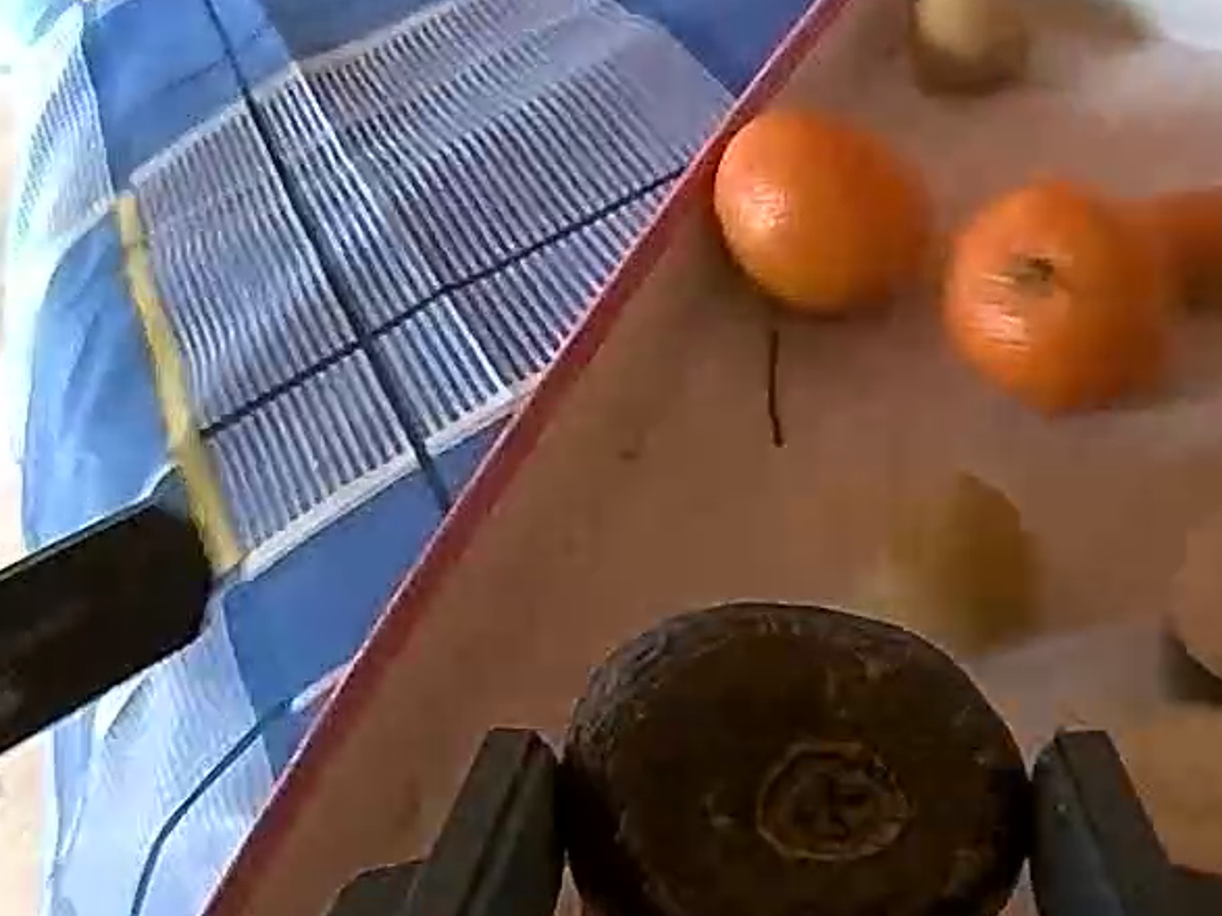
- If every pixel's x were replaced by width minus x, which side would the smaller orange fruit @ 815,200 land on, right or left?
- Left
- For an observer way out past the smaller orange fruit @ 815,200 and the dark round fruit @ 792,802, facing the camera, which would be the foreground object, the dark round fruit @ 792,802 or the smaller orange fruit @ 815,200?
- The smaller orange fruit
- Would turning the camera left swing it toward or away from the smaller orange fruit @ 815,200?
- Away from
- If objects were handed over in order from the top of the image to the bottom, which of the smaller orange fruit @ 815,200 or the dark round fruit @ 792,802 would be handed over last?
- The dark round fruit
